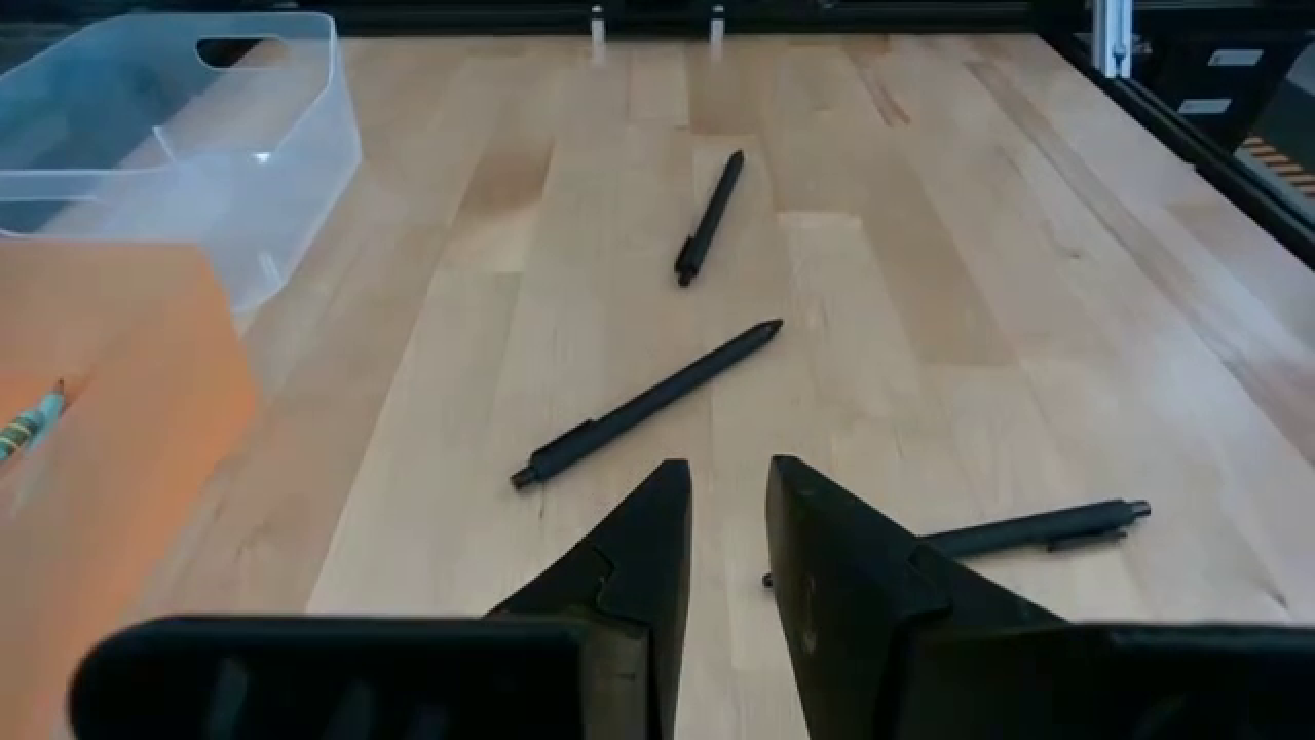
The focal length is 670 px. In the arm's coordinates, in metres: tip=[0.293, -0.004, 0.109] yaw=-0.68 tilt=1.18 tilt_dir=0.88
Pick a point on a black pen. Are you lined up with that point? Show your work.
Black pen: pixel (596, 432)
Going straight down, the gripper lands: below the image
Offset right in the image ≈ -0.035 m
Offset up in the image ≈ 0.108 m
Image right, in the arm's axes = (cos(yaw), sin(yaw)) = (cos(-0.68), sin(-0.68)) = (0.778, -0.629)
Image up, in the arm's axes = (-sin(yaw), cos(yaw)) = (0.629, 0.778)
Move = offset right × image right + offset up × image up = -0.035 × (0.778, -0.629) + 0.108 × (0.629, 0.778) = (0.041, 0.106) m
Goal = tip + move = (0.293, -0.004) + (0.041, 0.106) = (0.334, 0.102) m
Distance to move = √(0.041² + 0.106²) = 0.114 m
Lined up (within 0.02 m)? 0.114 ≥ 0.02, so no
